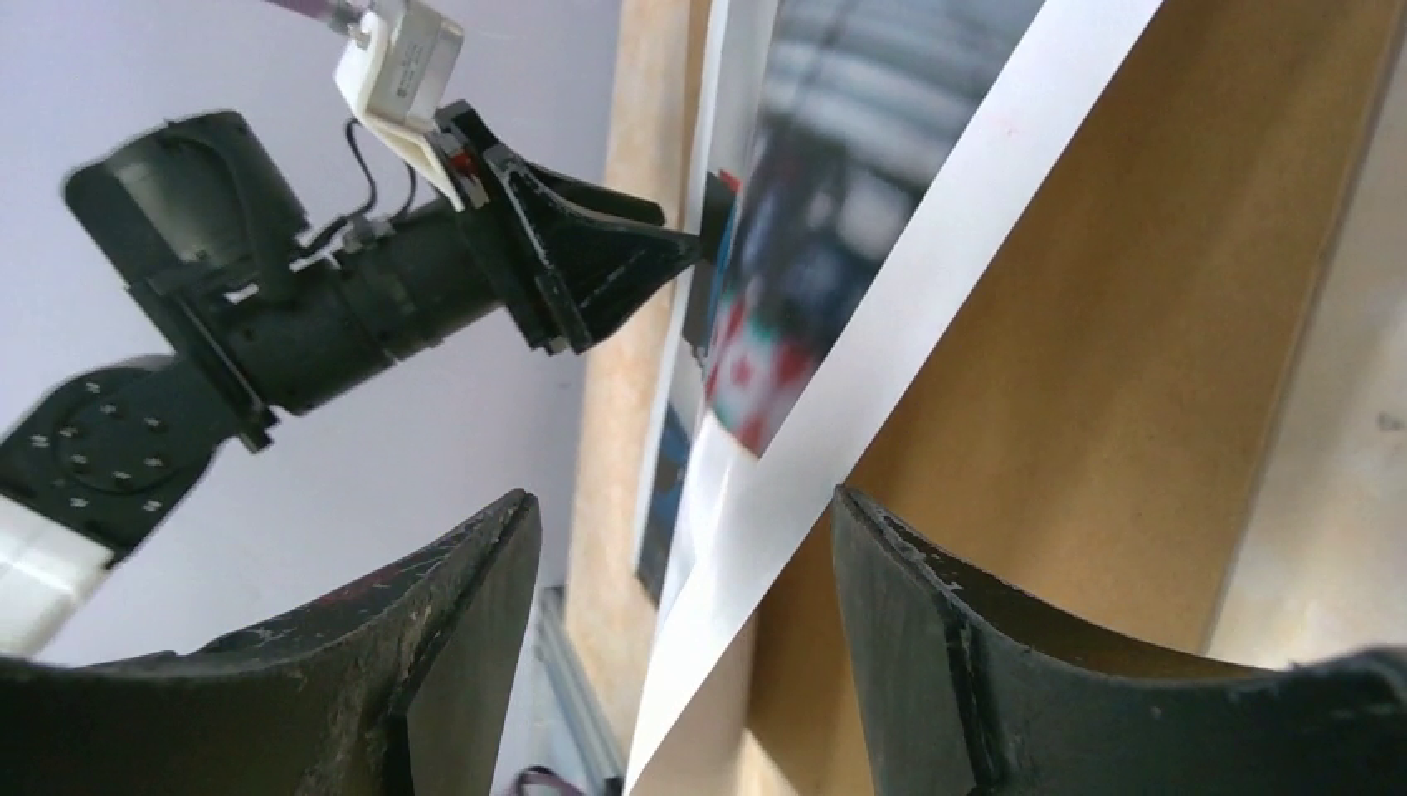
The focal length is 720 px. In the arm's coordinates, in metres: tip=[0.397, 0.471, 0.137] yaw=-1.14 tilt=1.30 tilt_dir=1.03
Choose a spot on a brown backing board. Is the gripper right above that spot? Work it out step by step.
Brown backing board: pixel (1067, 448)
Where the gripper would land: (1040, 487)
Error right in the picture ≈ 0.009 m
Error up in the picture ≈ 0.011 m
Picture right, in the arm's axes = (cos(yaw), sin(yaw)) = (cos(-1.14), sin(-1.14)) = (0.418, -0.909)
Picture up, in the arm's axes = (-sin(yaw), cos(yaw)) = (0.909, 0.418)
Move = error right × picture right + error up × picture up = 0.009 × (0.418, -0.909) + 0.011 × (0.909, 0.418) = (0.014, -0.004) m
Target = tip + move = (0.397, 0.471) + (0.014, -0.004) = (0.411, 0.467) m
Length of the move = √(0.014² + (-0.004)²) = 0.015 m
Lined up (within 0.02 m)? 0.015 < 0.02, so yes
